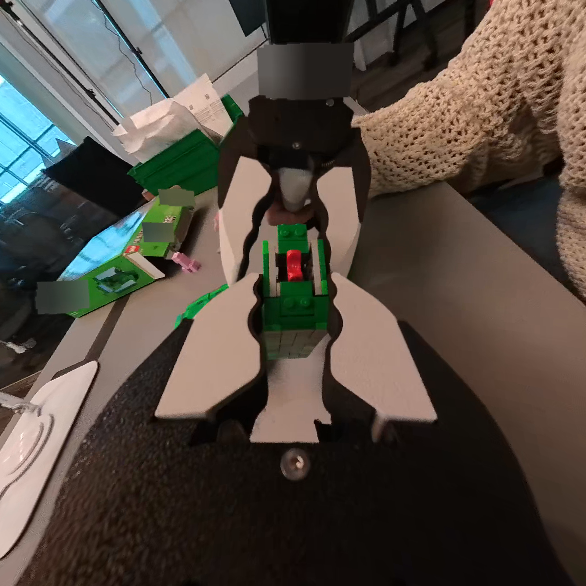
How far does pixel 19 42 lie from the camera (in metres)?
2.754

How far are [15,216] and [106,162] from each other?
8.655 ft

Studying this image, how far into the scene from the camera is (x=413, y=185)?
11.73 inches

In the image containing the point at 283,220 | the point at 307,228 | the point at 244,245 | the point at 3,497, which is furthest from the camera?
the point at 3,497

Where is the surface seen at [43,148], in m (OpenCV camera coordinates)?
(-3.728, -2.157, 3.678)

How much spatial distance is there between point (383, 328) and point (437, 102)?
0.310 meters

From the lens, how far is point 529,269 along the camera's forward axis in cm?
18.2

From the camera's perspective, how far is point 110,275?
1.532 feet

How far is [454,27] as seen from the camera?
2.408 meters

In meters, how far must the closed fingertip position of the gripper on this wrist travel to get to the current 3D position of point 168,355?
0.082

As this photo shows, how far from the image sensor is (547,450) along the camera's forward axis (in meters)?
0.128

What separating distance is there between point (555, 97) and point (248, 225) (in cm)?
30.5

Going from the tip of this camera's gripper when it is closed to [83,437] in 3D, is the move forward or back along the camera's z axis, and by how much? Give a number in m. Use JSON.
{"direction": "forward", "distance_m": 0.166}

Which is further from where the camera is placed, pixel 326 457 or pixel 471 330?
pixel 471 330

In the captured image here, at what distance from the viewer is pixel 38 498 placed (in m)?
0.279

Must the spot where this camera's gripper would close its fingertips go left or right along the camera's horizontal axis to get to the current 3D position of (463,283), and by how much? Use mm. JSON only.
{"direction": "right", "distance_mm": 138}

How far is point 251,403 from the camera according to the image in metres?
0.072

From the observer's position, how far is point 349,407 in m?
0.069

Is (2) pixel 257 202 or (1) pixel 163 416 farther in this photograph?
(2) pixel 257 202

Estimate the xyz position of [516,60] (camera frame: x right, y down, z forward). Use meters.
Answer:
(0.204, -0.211, 0.224)

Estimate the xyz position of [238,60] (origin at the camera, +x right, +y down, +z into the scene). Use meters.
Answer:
(-0.712, -3.032, 3.211)

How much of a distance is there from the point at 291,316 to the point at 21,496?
1.422 ft

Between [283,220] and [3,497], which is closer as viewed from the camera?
[283,220]

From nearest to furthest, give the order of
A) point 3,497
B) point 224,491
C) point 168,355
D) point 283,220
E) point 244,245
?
point 224,491 → point 168,355 → point 244,245 → point 283,220 → point 3,497

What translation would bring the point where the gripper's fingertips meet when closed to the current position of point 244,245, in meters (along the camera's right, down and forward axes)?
(-0.032, -0.021, 0.013)

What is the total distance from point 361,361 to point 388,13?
3.244 m

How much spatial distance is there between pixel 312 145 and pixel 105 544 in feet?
0.643
